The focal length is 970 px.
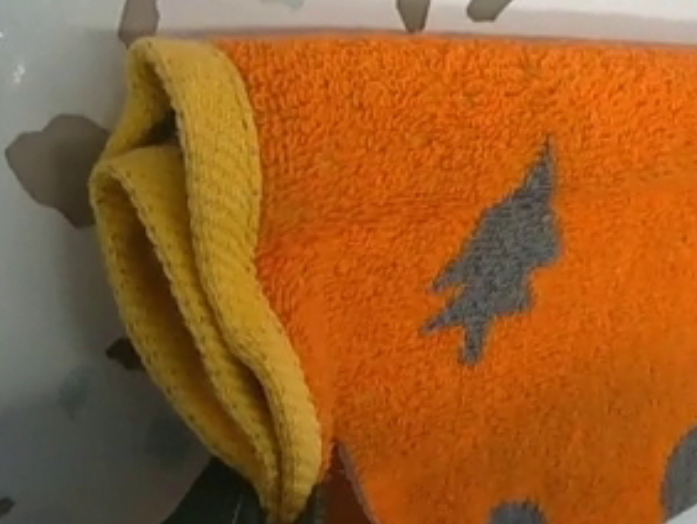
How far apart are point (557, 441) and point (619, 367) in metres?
0.022

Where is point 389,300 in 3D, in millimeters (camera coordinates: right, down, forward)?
(6, 6, 148)

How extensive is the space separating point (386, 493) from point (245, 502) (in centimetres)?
6.1

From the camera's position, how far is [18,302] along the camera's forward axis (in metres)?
0.116

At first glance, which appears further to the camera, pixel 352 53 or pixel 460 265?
pixel 460 265

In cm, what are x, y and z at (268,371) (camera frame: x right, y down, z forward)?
(-0.9, 1.3, 11.1)

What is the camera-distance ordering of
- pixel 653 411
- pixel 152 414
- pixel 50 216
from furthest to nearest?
pixel 653 411 > pixel 152 414 > pixel 50 216

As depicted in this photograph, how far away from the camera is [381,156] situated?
0.130 metres

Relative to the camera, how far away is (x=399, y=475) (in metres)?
0.168

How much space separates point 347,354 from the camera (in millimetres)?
145

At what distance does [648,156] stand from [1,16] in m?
0.119

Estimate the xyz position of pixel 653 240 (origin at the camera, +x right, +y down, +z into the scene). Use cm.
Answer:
(6.3, -0.4, 19.8)

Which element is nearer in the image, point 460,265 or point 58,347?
point 58,347

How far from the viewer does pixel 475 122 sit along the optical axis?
0.141 metres

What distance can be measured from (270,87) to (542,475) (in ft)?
0.403

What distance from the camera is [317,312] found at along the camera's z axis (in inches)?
5.39

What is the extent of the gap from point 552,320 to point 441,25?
0.211 ft

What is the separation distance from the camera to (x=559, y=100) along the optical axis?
15.4 centimetres

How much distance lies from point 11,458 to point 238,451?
0.103ft

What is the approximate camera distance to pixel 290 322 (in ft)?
0.431

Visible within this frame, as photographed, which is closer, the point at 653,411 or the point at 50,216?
the point at 50,216

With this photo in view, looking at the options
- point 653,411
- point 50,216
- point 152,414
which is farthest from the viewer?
point 653,411

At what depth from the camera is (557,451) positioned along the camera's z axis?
0.205 metres
